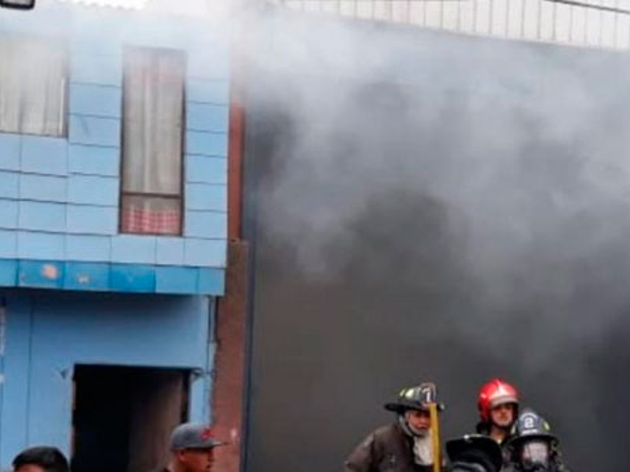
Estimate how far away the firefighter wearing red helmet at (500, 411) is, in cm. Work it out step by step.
Edges: (500, 378), (500, 445)
Physical size ≈ 34.4 cm
Size in the image = 445 - 378 = 67 px
Focal length ≈ 1410 px
Distance = focal length · physical size / size in the image = 1410 · 34.4 / 67 = 723.9 cm
